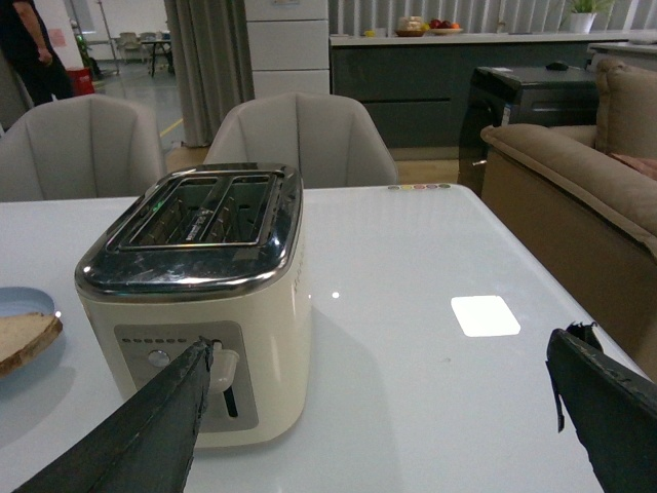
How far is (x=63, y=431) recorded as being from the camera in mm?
383

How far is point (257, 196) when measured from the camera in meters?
0.43

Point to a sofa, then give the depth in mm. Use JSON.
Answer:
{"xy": [558, 175], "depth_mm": 1279}

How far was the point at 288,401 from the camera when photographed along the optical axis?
1.110 feet

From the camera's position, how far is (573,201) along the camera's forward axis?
1.20 metres

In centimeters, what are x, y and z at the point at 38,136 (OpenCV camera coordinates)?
(-74.1, -29.3, 102.9)

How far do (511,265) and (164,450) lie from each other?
62.5 cm

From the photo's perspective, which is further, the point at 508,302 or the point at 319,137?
the point at 319,137

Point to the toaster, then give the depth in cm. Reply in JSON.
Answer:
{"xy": [199, 297], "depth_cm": 25.5}

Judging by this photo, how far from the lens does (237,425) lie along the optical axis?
31.9 centimetres

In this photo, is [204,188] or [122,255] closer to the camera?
[122,255]

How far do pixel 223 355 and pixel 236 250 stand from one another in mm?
72

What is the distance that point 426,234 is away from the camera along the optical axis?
70.8cm

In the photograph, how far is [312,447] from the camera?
1.197 feet

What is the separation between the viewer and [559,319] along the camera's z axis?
0.51 m

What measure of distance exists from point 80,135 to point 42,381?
2.669ft

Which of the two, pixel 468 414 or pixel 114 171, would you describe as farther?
pixel 114 171

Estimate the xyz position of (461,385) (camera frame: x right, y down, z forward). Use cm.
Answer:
(13.7, 14.0, 42.4)

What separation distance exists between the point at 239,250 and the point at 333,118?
0.84 m
